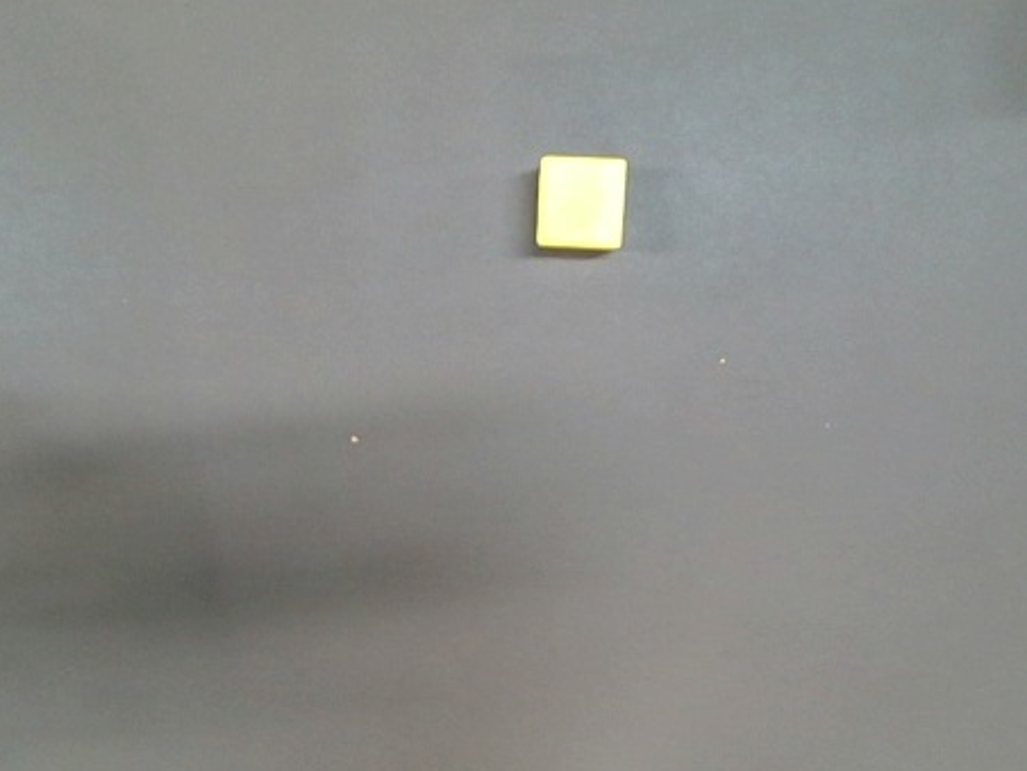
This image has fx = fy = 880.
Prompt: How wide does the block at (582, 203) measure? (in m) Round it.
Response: Looks like 0.05 m.

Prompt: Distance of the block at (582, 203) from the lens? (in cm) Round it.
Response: It's 51 cm away.

